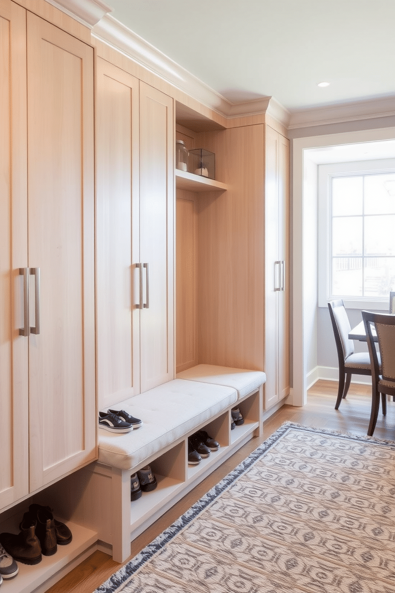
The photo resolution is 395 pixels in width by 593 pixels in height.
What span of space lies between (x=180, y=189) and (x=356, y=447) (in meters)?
2.27

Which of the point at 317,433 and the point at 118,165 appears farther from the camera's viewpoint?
the point at 317,433

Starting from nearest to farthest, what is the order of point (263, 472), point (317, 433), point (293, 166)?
point (263, 472), point (317, 433), point (293, 166)

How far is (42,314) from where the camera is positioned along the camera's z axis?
1791 mm

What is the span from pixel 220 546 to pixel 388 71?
305 cm

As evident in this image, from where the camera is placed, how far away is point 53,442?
6.12 ft

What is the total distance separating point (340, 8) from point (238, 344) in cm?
231

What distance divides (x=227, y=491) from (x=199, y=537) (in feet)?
1.58

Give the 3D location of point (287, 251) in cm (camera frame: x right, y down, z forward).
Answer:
(81, -40, 420)

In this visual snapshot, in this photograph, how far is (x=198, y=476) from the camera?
8.88 ft

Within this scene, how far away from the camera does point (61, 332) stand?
1886 mm

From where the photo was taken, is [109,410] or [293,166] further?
[293,166]

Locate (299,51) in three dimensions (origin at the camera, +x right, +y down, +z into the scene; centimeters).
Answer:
(61, -146, 281)

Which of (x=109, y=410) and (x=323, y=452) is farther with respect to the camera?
(x=323, y=452)

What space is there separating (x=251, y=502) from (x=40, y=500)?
3.55ft

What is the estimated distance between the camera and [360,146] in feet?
13.5

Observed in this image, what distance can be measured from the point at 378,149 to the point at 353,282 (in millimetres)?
1451

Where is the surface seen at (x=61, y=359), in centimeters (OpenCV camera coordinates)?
(-55, 25, 189)

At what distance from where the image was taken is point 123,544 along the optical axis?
79.0 inches

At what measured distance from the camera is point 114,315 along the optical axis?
2.56 meters

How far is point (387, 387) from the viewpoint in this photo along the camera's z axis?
11.2 feet

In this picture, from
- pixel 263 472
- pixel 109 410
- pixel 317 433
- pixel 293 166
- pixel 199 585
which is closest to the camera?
pixel 199 585

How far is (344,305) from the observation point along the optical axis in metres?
5.09
